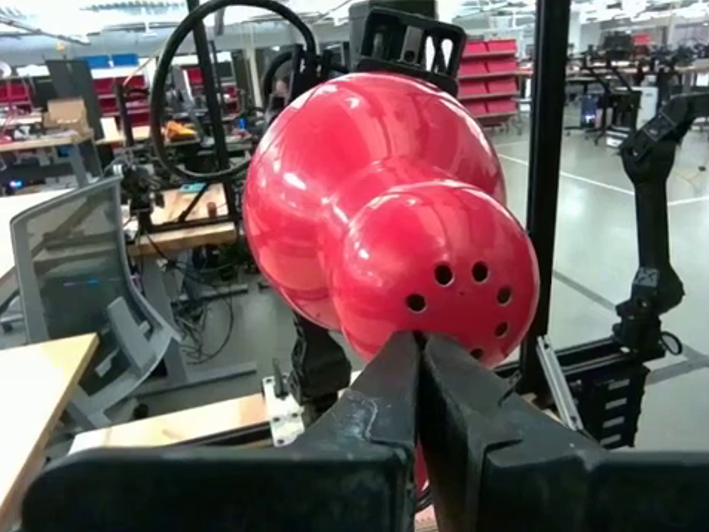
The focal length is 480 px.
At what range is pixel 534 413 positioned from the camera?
0.066 metres

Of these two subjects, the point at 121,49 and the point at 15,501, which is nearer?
the point at 15,501

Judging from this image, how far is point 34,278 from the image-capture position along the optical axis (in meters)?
1.293

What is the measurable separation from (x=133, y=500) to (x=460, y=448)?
0.047m

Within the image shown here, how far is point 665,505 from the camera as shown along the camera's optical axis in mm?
35

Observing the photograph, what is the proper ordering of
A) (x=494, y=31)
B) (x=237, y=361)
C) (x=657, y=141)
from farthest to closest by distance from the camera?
(x=494, y=31)
(x=237, y=361)
(x=657, y=141)

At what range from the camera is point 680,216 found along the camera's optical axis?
12.881ft

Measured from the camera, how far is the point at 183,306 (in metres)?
2.977

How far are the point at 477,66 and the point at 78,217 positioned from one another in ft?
14.028

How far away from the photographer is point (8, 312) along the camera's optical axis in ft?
10.301

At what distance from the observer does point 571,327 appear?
2515 millimetres

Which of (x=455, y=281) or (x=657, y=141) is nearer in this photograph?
(x=455, y=281)

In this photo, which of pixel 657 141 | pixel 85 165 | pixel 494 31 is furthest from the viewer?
pixel 494 31

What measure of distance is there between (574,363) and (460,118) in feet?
2.730

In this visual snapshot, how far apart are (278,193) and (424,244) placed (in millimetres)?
50

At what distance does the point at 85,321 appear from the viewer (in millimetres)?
1450

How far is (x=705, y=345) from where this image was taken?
224.3cm

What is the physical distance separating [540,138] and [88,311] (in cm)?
136.5

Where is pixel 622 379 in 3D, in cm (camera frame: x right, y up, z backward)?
(49.0, -20.8, -85.3)

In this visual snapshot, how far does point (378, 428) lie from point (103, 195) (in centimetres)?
169.0

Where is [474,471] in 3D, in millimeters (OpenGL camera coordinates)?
(16, -27, -63)

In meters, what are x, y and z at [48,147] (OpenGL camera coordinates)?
(-2.578, 0.996, -4.158)

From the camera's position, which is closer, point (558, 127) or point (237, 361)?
point (558, 127)
